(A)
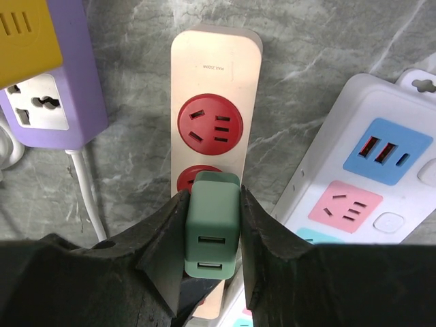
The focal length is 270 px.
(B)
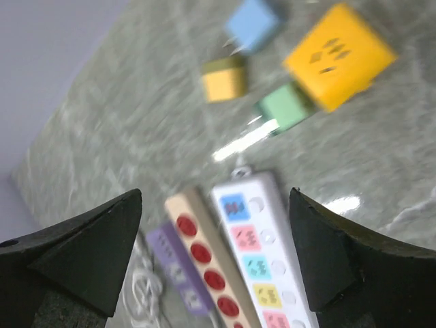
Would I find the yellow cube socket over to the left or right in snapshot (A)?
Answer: left
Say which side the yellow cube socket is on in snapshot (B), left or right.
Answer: right
